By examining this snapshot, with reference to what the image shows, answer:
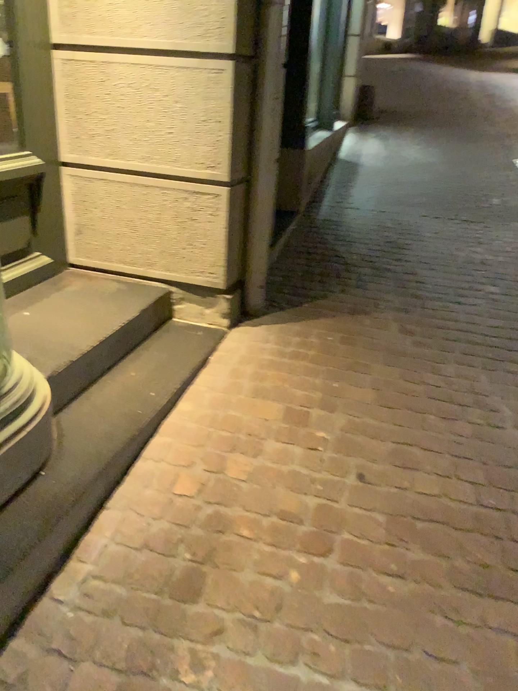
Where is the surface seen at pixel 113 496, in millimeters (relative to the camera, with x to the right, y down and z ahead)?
(-437, 479, 1729)

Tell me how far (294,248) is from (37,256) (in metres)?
1.64

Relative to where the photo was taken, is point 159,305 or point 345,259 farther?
point 345,259

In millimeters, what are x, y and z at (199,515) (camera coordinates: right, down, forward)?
(-172, 523, 1685)

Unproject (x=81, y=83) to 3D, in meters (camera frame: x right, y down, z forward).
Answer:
(-0.76, -1.09, 2.45)

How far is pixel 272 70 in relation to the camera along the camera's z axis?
266 centimetres

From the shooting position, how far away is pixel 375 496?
1798 millimetres

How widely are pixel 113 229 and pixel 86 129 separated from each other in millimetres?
446

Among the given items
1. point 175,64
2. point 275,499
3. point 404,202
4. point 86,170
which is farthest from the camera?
point 404,202

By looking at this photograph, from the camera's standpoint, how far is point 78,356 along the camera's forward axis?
2.08 metres

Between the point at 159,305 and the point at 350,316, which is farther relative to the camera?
the point at 350,316

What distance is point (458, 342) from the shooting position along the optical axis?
8.85ft

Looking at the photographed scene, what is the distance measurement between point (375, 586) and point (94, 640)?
71 cm

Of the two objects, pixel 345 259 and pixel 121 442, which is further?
pixel 345 259

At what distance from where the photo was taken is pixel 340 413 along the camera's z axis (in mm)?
2172

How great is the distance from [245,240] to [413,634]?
6.11 ft

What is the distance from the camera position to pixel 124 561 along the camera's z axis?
60.2 inches

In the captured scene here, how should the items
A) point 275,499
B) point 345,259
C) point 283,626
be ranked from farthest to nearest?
point 345,259 > point 275,499 > point 283,626

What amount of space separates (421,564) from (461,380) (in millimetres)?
1031

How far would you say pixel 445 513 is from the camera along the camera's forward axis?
176 cm

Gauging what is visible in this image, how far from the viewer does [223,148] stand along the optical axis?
2.40m

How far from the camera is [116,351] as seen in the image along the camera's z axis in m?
2.31

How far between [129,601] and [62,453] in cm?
51
